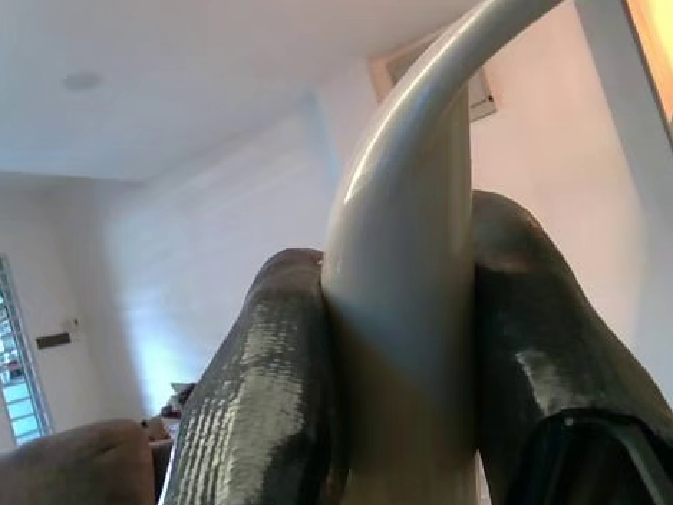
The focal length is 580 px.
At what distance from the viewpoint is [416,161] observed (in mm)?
68

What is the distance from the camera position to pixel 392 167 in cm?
6.8

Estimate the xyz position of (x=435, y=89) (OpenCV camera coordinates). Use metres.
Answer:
(0.011, -0.018, 0.066)

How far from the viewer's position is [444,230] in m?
0.07

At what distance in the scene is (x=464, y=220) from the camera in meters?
0.07

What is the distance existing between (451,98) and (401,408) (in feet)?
0.12

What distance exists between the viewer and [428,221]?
0.07m

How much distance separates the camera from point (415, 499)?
0.254 ft

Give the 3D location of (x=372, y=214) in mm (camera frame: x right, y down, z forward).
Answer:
(4, -4, 69)

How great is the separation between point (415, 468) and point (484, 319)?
23 millimetres

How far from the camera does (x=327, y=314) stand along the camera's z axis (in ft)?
0.23

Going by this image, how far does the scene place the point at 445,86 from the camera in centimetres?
6.7

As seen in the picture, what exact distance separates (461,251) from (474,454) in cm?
2.9

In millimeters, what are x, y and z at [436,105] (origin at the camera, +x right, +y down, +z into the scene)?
(11, -17, 67)

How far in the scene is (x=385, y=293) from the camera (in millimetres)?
70
